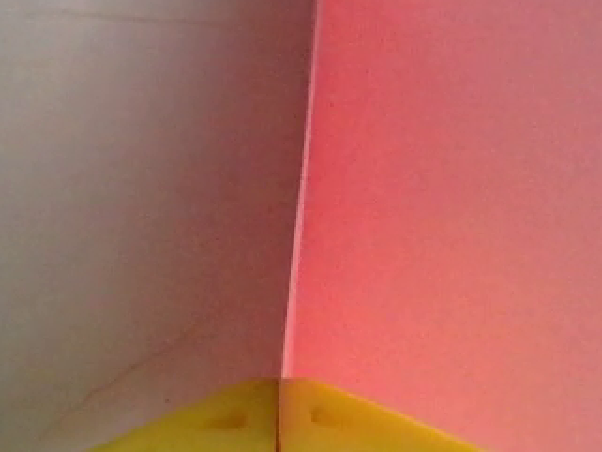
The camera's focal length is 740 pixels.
sideways offset the pink wing at x=548, y=164 vs gripper
In millimeters, please.
=> right 33 mm
tcp to the pink wing at x=548, y=164 along the approach axis, how far
In millimeters, please.
=> about 11 mm
